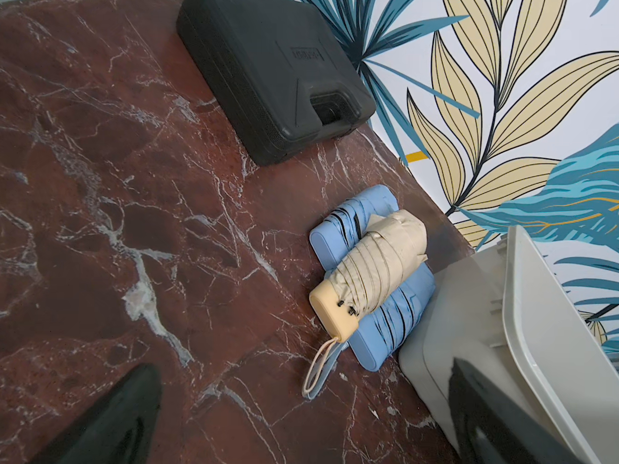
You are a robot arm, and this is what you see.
The gripper, to aim squarely at the black case @ 294,99, must move in the image up.
Only counting the approach direction, the black case @ 294,99 is forward of the fingertip plane by 28.5cm.
